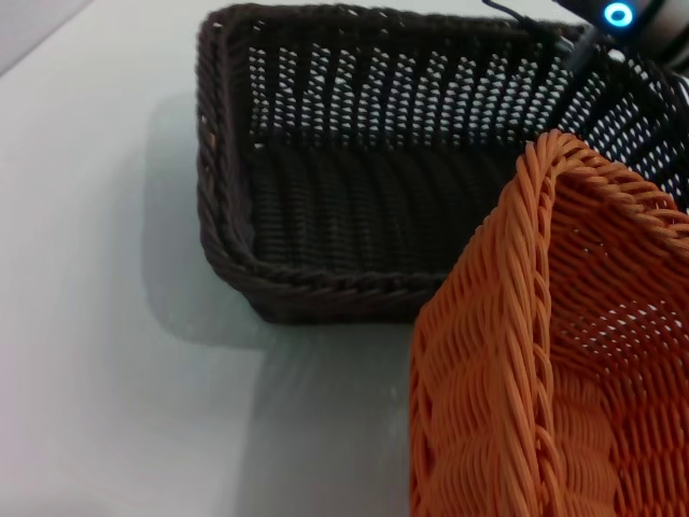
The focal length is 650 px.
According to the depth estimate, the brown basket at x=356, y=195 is 52.0 cm from the camera.
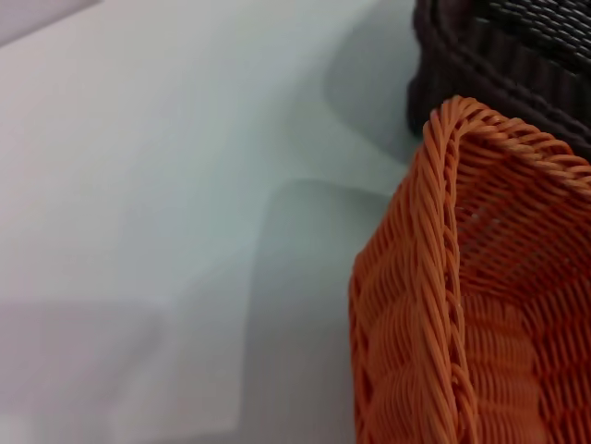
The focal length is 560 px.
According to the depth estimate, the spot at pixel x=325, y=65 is 43.9 cm from the camera.
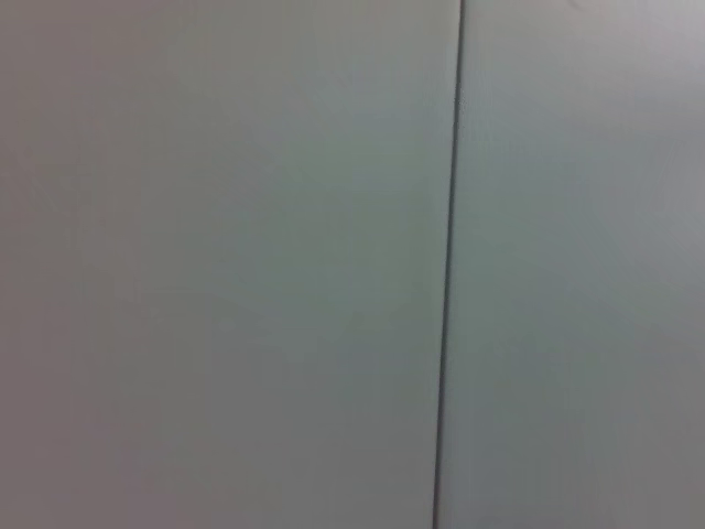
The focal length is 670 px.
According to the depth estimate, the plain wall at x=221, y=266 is 35.4 cm from the camera.
